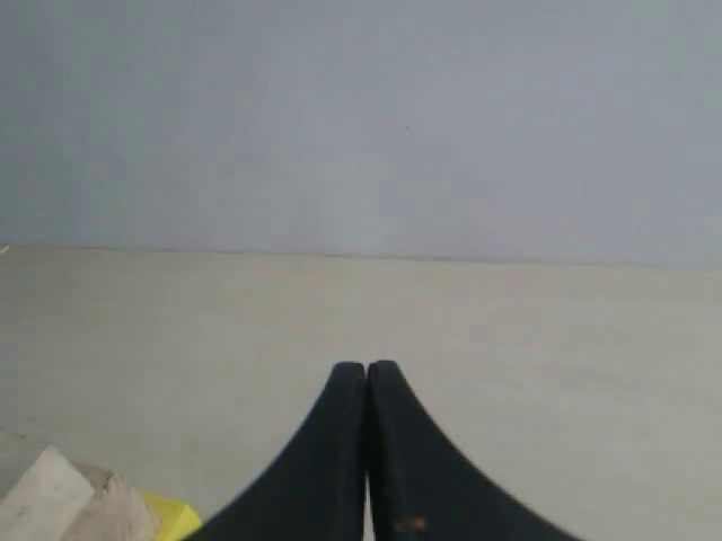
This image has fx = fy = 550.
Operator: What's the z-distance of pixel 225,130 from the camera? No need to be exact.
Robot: About 0.60 m
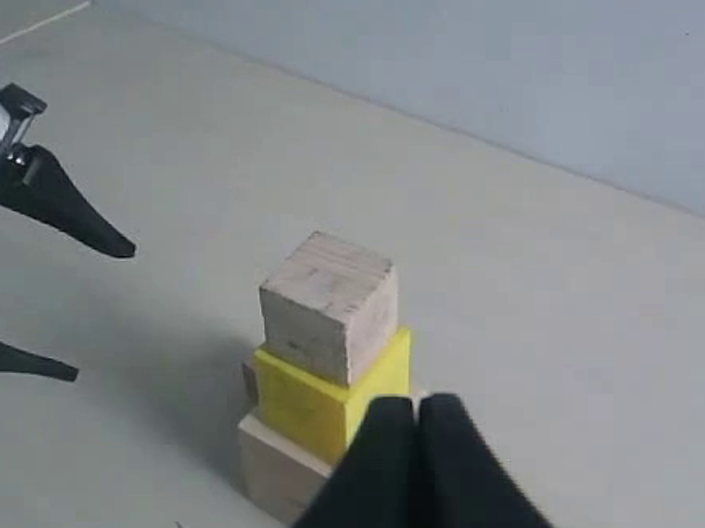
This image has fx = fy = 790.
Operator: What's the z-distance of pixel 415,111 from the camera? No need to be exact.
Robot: About 0.82 m
